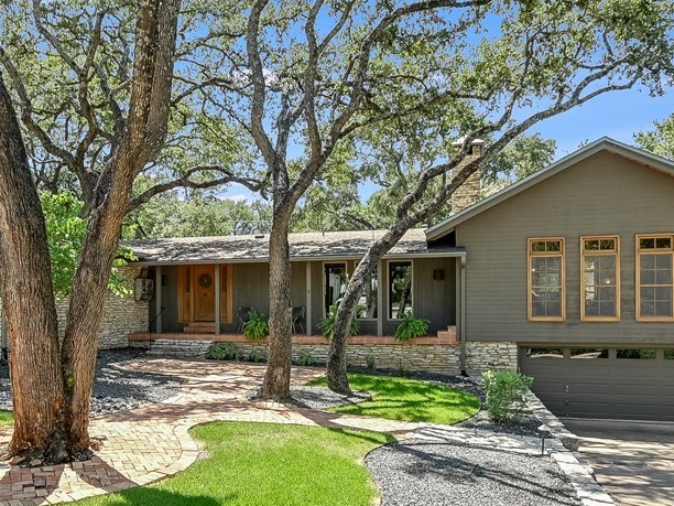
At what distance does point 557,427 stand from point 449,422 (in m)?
1.74

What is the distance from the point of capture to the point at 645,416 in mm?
13518

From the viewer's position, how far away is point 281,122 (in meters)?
11.4

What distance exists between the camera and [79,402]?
5654 millimetres

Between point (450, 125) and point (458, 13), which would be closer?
point (458, 13)

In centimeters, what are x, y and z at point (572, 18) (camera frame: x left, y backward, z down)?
(-460, -1218, -466)

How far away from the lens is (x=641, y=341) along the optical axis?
13.4 metres

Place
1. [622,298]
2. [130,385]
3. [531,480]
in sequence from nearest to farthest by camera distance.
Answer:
1. [531,480]
2. [130,385]
3. [622,298]

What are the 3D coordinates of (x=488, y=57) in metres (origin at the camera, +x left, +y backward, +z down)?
(-3.29, -13.29, -4.34)

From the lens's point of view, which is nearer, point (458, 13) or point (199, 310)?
point (458, 13)

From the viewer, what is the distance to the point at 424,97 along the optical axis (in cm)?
1287

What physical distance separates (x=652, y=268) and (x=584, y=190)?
2319 mm

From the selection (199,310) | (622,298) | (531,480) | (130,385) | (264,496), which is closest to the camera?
(264,496)

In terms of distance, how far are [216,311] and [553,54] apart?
10618mm

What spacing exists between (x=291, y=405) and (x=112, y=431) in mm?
3302

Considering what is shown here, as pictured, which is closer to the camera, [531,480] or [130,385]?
[531,480]

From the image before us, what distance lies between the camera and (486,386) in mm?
9048

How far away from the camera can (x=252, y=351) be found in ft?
49.0

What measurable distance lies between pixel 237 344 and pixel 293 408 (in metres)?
6.41

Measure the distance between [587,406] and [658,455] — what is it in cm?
339

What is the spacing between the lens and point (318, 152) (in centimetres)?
1040

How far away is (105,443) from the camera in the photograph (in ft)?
20.2

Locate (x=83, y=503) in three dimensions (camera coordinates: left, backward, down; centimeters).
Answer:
(224, -436, 220)
